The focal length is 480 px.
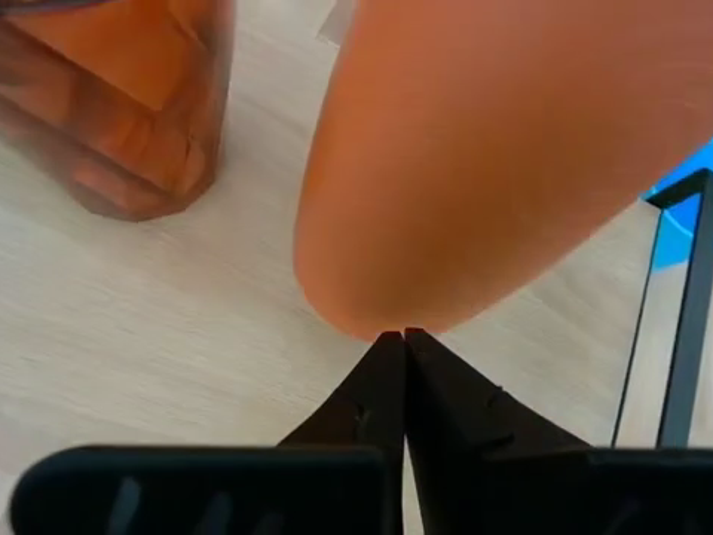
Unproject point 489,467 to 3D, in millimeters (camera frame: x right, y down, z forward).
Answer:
(15, 23, 54)

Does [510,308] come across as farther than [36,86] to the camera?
Yes

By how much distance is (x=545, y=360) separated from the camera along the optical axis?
0.201m

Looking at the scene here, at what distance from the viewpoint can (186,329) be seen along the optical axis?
0.178 meters

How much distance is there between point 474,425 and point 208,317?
5.38 inches

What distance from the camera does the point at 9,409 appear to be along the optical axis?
158mm

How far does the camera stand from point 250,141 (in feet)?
0.677

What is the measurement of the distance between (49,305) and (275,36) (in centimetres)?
15.1

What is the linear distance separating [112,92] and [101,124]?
0.013 metres

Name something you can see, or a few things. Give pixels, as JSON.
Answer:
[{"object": "cup", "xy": [529, 149]}]

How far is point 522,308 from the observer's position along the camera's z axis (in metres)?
0.206

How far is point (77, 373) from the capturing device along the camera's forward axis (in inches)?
6.53

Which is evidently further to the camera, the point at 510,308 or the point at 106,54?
the point at 510,308

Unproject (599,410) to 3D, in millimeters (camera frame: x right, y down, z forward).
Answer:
(101, 60, 198)

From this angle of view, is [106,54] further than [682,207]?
No

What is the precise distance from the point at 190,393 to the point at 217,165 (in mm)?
90

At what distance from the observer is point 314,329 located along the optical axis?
187 mm

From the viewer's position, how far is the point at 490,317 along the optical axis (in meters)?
0.202
